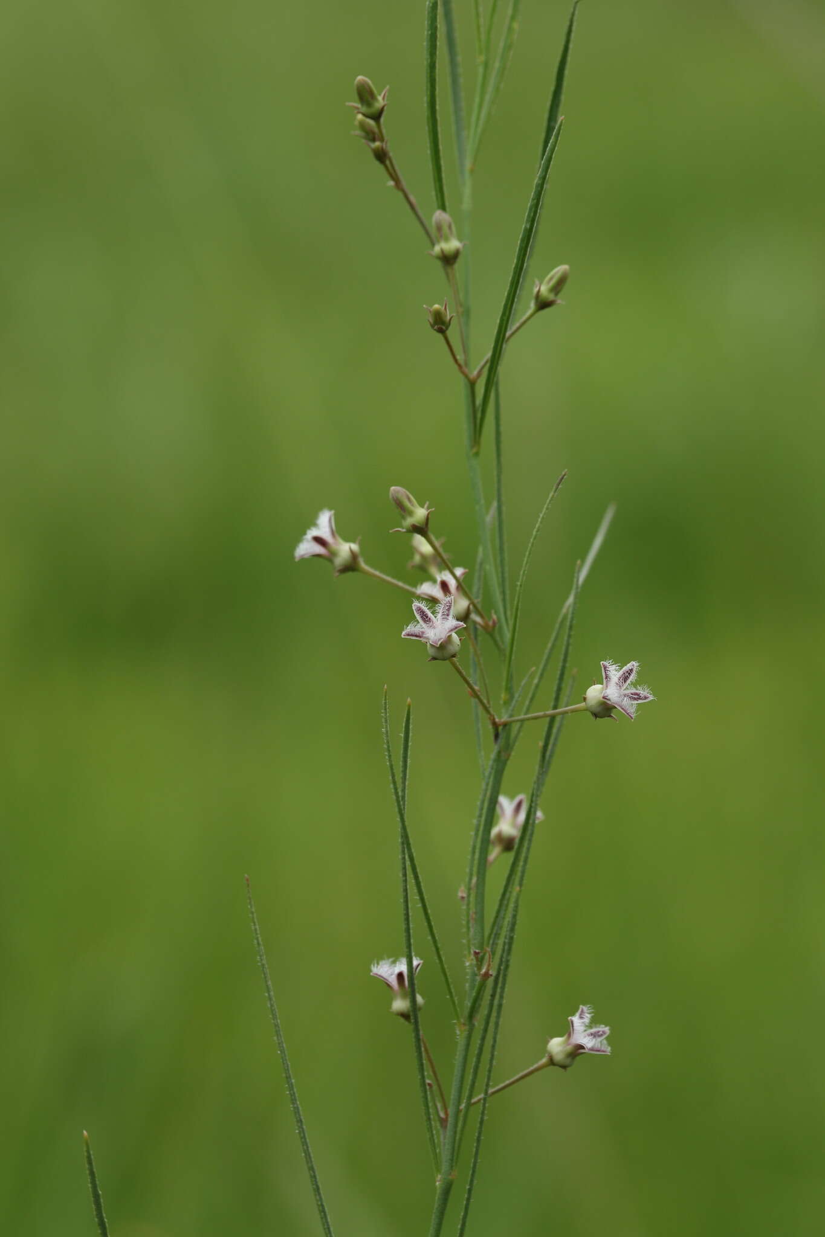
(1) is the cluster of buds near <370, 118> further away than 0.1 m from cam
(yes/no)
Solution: Yes.
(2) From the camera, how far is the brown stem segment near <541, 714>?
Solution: About 0.204 m.
